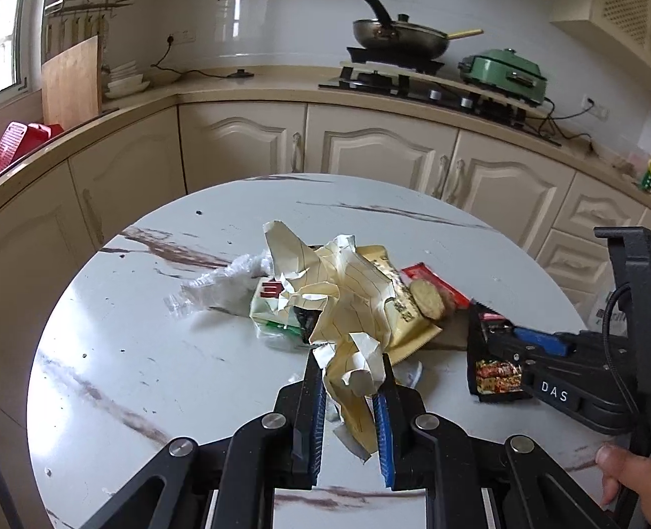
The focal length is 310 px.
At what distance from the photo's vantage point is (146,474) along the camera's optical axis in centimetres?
5.3

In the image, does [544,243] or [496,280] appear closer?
[496,280]

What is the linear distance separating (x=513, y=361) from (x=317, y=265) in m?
0.15

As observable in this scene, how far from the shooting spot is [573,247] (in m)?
0.81

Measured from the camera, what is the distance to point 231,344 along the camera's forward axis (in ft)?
0.73

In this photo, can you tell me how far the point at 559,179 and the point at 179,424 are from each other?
0.99m

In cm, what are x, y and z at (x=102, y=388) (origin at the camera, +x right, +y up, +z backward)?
(-17.1, -8.9, -17.8)

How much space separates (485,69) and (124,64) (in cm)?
116.9

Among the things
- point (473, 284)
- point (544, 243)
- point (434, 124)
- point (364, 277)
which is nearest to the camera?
point (364, 277)

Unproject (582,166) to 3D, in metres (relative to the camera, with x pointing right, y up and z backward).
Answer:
(0.734, 0.302, -0.640)

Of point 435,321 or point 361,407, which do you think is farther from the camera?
point 435,321

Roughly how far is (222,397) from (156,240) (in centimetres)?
21.1

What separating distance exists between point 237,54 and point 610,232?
136.7cm

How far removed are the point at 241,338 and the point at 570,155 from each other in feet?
3.04

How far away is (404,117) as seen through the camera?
691 mm

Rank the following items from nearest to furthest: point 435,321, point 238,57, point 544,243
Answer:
point 435,321
point 544,243
point 238,57

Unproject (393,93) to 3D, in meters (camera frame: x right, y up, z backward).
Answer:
(0.174, 0.465, -0.737)

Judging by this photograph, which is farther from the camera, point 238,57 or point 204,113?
point 238,57

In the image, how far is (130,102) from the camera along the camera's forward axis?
25.22 inches

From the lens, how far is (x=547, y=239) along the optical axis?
82.0 centimetres

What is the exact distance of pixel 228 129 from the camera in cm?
77.1

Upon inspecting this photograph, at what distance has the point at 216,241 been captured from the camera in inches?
12.53

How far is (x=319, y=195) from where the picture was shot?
0.41 m
